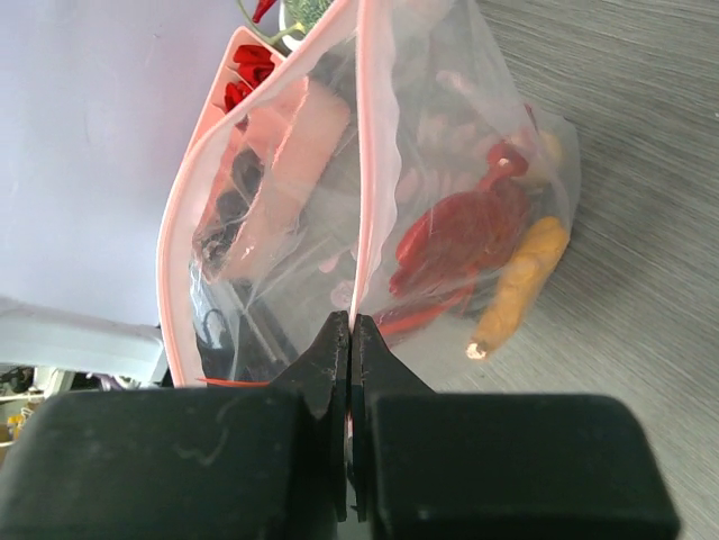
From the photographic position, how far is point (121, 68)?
59.6cm

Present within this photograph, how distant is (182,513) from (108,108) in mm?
724

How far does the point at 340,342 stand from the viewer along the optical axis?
11.1cm

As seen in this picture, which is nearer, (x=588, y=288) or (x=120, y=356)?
(x=588, y=288)

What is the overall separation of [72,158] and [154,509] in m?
0.743

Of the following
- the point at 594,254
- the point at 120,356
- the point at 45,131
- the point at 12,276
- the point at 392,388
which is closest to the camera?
the point at 392,388

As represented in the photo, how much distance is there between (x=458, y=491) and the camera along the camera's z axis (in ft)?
0.100

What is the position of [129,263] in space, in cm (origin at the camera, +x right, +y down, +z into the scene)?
(-41.5, -1.0, 78.4)

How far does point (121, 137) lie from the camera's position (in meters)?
0.650

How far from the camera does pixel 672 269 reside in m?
0.309

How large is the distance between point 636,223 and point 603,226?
0.074 ft

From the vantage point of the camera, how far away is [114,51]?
579 mm

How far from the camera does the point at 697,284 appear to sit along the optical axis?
0.298 m

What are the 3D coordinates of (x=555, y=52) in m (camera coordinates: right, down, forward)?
(0.170, -0.190, 0.381)

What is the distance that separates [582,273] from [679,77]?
0.157 m

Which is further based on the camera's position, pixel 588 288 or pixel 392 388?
pixel 588 288

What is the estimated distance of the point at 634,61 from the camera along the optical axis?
0.338 m
